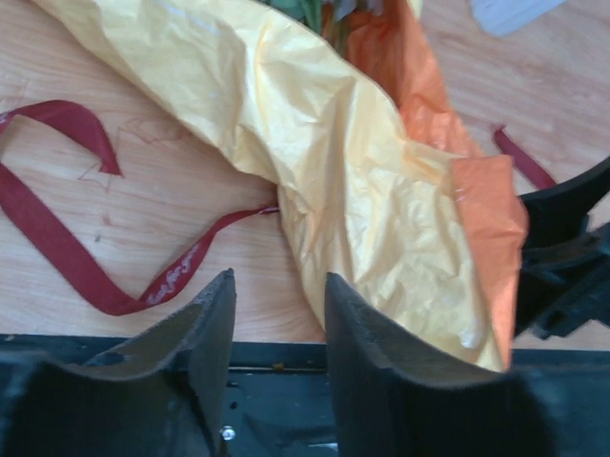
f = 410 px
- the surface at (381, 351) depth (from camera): 3 inches
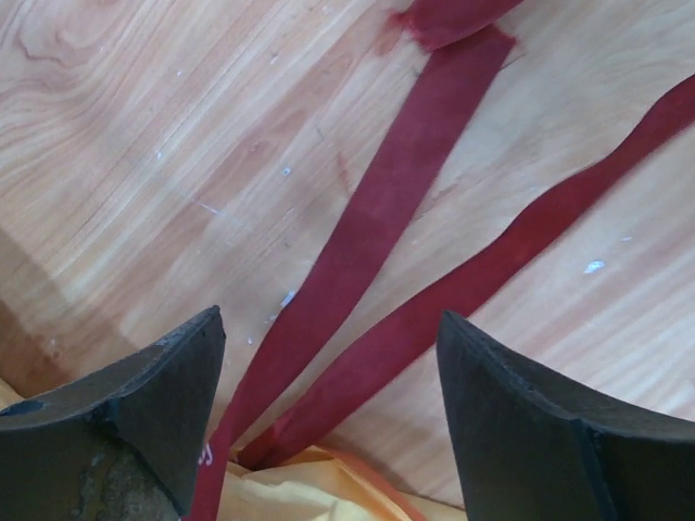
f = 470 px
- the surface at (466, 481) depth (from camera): 4 inches
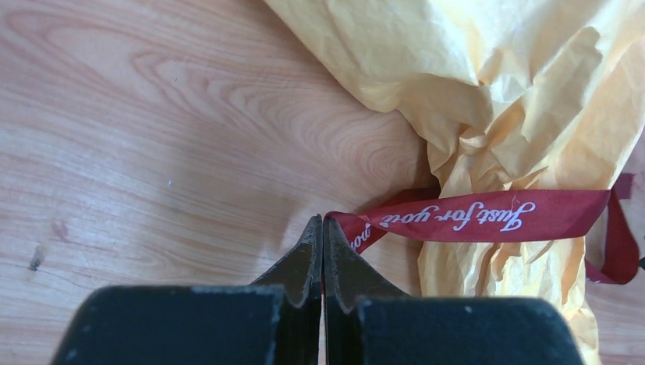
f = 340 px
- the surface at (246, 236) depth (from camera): 7 inches
